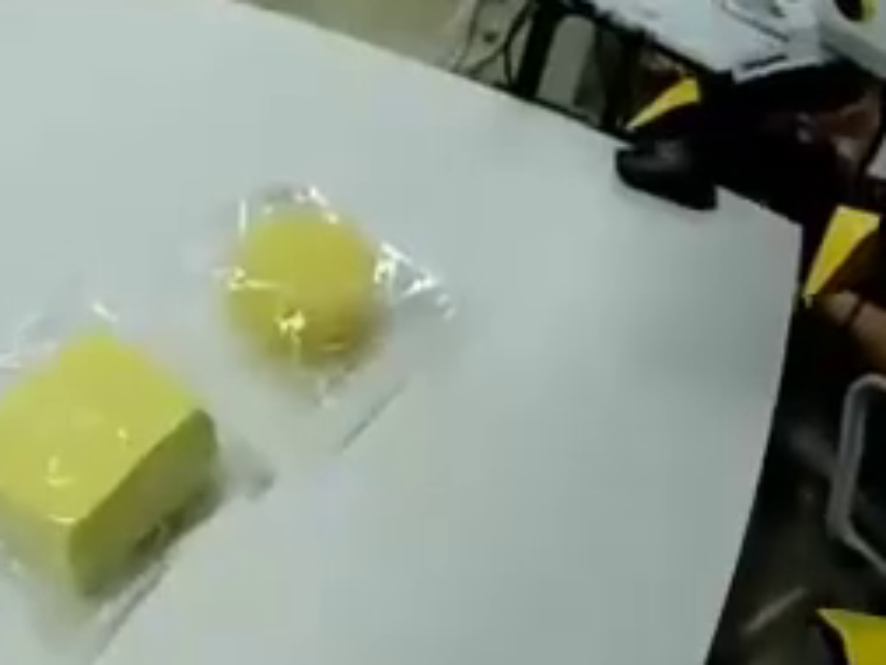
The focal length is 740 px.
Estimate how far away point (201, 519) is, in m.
0.282
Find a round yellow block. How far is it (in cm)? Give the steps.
Pixel: (302, 285)
Opposite edges: (232, 285), (372, 285)
Apparent size = 372 - 232 = 140 px
True size ≈ 6.9 cm
Distance = focal length * true size / apparent size = 740 * 6.9 / 140 = 36.5 cm
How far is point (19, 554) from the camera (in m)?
0.248
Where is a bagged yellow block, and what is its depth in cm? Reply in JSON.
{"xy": [99, 449], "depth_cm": 25.0}
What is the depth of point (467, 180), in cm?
56.3
